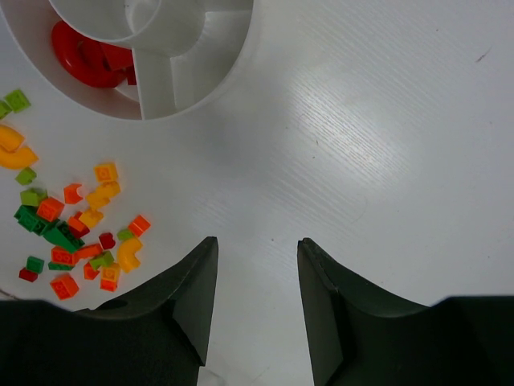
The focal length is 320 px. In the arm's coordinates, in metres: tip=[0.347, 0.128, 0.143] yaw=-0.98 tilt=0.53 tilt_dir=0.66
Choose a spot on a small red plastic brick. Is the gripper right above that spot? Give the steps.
Small red plastic brick: at (26, 273)
Where the gripper would land: (265, 165)
Error right in the image ≈ -0.262 m
Error up in the image ≈ -0.118 m
Image right, in the arm's axes = (cos(yaw), sin(yaw)) = (cos(-0.98), sin(-0.98)) = (0.557, -0.830)
Image up, in the arm's axes = (-sin(yaw), cos(yaw)) = (0.830, 0.557)
Move = error right · image right + error up · image up = -0.262 · (0.557, -0.830) + (-0.118) · (0.830, 0.557) = (-0.244, 0.152) m
New position = tip + move = (0.347, 0.128) + (-0.244, 0.152) = (0.103, 0.280) m
Length of the move = √((-0.244)² + 0.152²) = 0.287 m
Lined up (within 0.02 m)? 0.287 ≥ 0.02, so no
